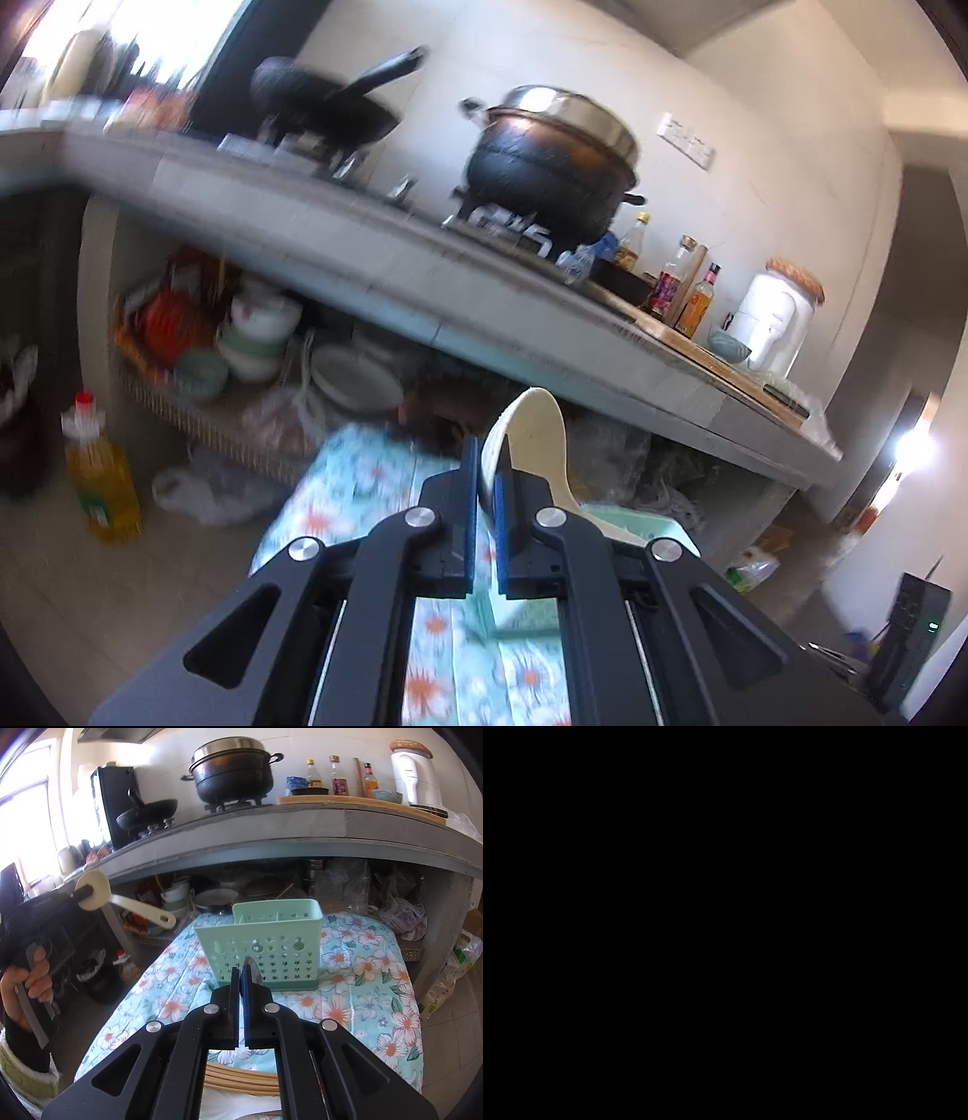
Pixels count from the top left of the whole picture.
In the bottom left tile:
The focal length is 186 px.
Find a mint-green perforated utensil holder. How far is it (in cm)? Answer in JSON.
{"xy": [266, 939], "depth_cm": 25.3}
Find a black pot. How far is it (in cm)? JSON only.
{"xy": [232, 773], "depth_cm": 40.5}
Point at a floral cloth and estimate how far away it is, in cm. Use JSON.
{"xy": [362, 969], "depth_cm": 28.0}
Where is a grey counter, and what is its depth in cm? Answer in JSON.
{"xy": [272, 828], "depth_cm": 32.0}
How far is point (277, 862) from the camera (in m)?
0.754
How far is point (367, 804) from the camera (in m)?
0.231
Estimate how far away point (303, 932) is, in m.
0.235
